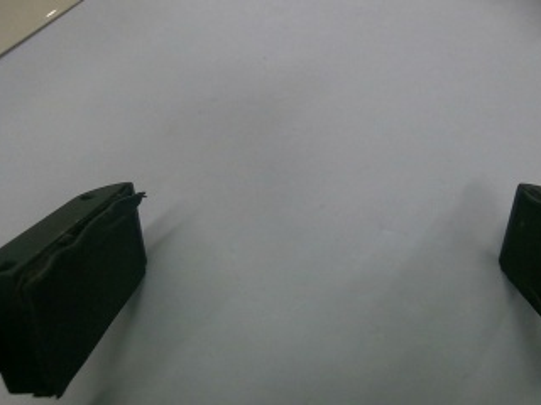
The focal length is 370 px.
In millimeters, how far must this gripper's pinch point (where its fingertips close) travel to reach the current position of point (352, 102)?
40

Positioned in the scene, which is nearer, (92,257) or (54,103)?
(92,257)

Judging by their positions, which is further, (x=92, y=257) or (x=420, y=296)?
(x=420, y=296)

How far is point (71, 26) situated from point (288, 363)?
0.434ft

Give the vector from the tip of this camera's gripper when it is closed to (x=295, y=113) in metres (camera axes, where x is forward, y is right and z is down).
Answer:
(0.002, -0.011, -0.035)

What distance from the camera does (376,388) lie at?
0.08 meters

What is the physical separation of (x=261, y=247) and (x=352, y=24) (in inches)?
3.42

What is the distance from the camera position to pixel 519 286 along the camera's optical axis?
81 millimetres

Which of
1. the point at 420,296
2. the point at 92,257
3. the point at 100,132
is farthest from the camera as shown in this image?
the point at 100,132

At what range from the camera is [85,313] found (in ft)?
0.22

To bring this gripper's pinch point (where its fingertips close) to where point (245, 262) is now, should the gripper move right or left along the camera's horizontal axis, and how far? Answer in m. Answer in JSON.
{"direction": "left", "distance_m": 0.025}

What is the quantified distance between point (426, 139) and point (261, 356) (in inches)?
3.07

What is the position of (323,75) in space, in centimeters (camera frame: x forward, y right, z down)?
(12.0, 1.8, -4.2)

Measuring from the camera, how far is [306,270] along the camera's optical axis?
0.10 metres

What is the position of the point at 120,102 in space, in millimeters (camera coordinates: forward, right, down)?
(119, -47, -32)

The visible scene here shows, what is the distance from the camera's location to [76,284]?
0.07 m

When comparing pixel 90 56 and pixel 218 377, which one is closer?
pixel 218 377

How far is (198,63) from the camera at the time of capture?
0.406 feet

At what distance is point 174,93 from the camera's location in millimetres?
119

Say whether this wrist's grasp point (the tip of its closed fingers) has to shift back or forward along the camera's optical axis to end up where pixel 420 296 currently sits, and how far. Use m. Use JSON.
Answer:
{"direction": "back", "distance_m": 0.021}

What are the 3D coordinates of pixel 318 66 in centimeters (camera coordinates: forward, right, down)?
(12.1, 1.6, -4.5)

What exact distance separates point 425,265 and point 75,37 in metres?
0.14

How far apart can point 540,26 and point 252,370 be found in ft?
0.49

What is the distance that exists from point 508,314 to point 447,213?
0.03 meters

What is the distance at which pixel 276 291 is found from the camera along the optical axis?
0.09 metres

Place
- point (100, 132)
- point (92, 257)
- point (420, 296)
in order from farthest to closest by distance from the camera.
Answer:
point (100, 132), point (420, 296), point (92, 257)

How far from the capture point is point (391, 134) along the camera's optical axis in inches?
4.32
